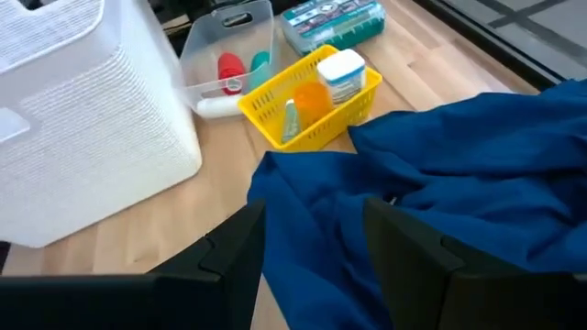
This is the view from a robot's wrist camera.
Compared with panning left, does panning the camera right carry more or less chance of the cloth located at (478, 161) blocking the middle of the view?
more
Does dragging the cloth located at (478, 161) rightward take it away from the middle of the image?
yes
